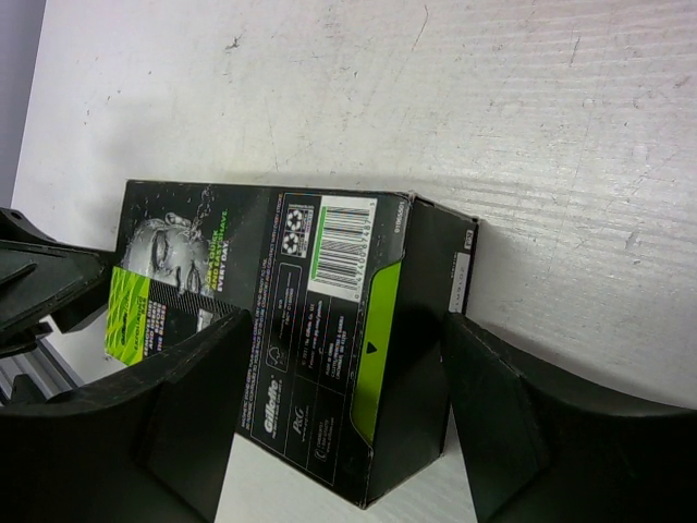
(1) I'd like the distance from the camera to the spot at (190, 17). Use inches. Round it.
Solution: 12 in from the camera.
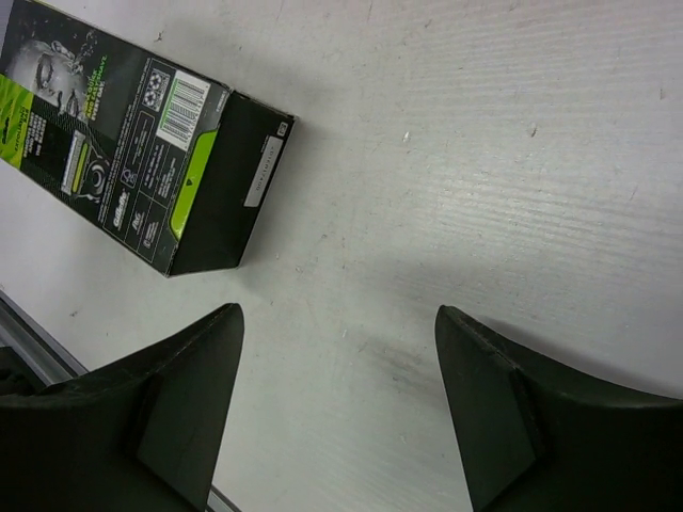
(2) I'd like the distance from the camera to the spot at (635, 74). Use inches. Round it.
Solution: 5 in from the camera.
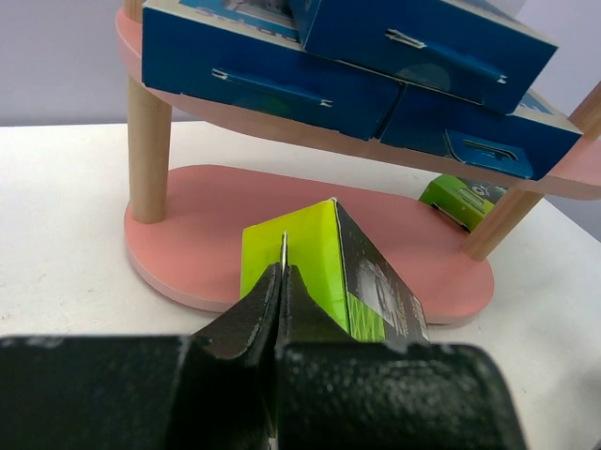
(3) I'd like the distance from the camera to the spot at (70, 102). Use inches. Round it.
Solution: 17 in from the camera.
